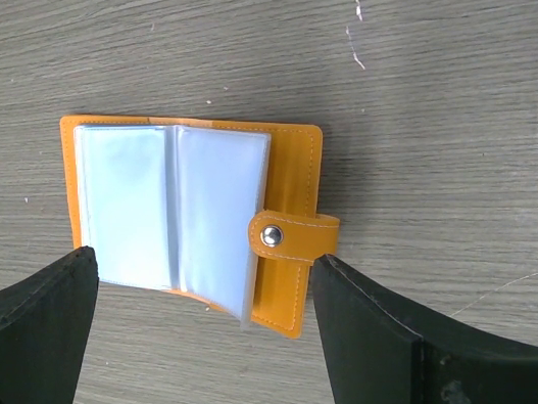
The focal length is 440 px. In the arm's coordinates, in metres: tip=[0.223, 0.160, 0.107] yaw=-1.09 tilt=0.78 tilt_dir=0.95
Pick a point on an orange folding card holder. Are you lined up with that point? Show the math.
Orange folding card holder: pixel (310, 230)
Spot straight below the gripper: (252, 230)
Gap right in the picture ≈ 0.024 m
Gap up in the picture ≈ 0.001 m
Picture right, in the arm's axes = (cos(yaw), sin(yaw)) = (cos(-1.09), sin(-1.09)) = (0.462, -0.887)
Picture up, in the arm's axes = (-sin(yaw), cos(yaw)) = (0.887, 0.462)
Move = gap right * picture right + gap up * picture up = 0.024 * (0.462, -0.887) + 0.001 * (0.887, 0.462) = (0.012, -0.021) m
New position = tip + move = (0.223, 0.160) + (0.012, -0.021) = (0.235, 0.139) m
Distance to move = sqrt(0.012^2 + (-0.021)^2) = 0.024 m
Lined up (within 0.02 m)? 0.024 >= 0.02, so no
